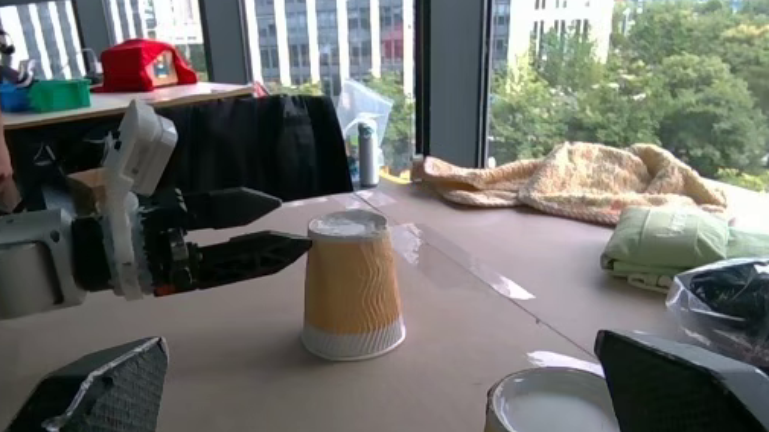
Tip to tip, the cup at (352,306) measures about 0.100 m.
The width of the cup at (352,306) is 0.060 m.
